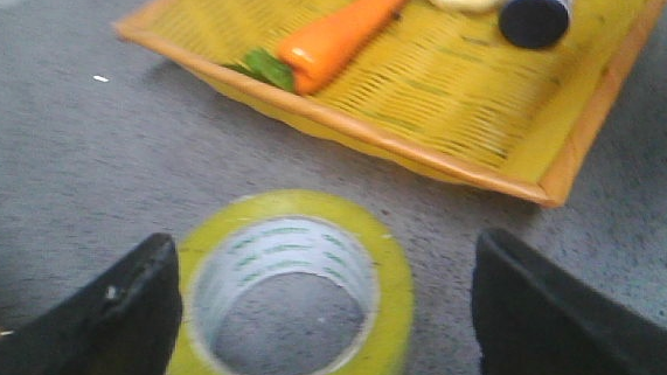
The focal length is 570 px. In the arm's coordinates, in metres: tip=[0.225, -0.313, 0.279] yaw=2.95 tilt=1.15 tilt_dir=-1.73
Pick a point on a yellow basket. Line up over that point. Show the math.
Yellow basket: at (439, 98)
Going straight down, the gripper lands: below the picture
Gap right in the picture ≈ 0.077 m
Gap up in the picture ≈ 0.242 m
Picture right, in the arm's axes = (cos(yaw), sin(yaw)) = (cos(2.95), sin(2.95)) = (-0.982, 0.190)
Picture up, in the arm's axes = (-sin(yaw), cos(yaw)) = (-0.190, -0.982)
Move = gap right · picture right + gap up · picture up = 0.077 · (-0.982, 0.190) + 0.242 · (-0.190, -0.982) = (-0.122, -0.223) m
New position = tip + move = (0.225, -0.313) + (-0.122, -0.223) = (0.103, -0.536) m
Distance to move = √((-0.122)² + (-0.223)²) = 0.254 m
Lined up before moving (within 0.02 m)? 0.254 ≥ 0.02, so no
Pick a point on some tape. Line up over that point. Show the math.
Tape: at (265, 236)
Going straight down, the gripper lands: below the picture
Gap right in the picture ≈ -0.031 m
Gap up in the picture ≈ 0.107 m
Picture right, in the arm's axes = (cos(yaw), sin(yaw)) = (cos(2.95), sin(2.95)) = (-0.982, 0.190)
Picture up, in the arm's axes = (-sin(yaw), cos(yaw)) = (-0.190, -0.982)
Move = gap right · picture right + gap up · picture up = -0.031 · (-0.982, 0.190) + 0.107 · (-0.190, -0.982) = (0.010, -0.111) m
New position = tip + move = (0.225, -0.313) + (0.010, -0.111) = (0.235, -0.424) m
Distance to move = √(0.010² + (-0.111)²) = 0.111 m
Lined up before moving (within 0.02 m)? 0.111 ≥ 0.02, so no
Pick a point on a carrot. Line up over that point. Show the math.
Carrot: at (319, 49)
Going straight down, the gripper lands: below the picture
Gap right in the picture ≈ -0.006 m
Gap up in the picture ≈ 0.255 m
Picture right, in the arm's axes = (cos(yaw), sin(yaw)) = (cos(2.95), sin(2.95)) = (-0.982, 0.190)
Picture up, in the arm's axes = (-sin(yaw), cos(yaw)) = (-0.190, -0.982)
Move = gap right · picture right + gap up · picture up = -0.006 · (-0.982, 0.190) + 0.255 · (-0.190, -0.982) = (-0.043, -0.252) m
New position = tip + move = (0.225, -0.313) + (-0.043, -0.252) = (0.182, -0.565) m
Distance to move = √((-0.043)² + (-0.252)²) = 0.256 m
Lined up before moving (within 0.02 m)? 0.256 ≥ 0.02, so no
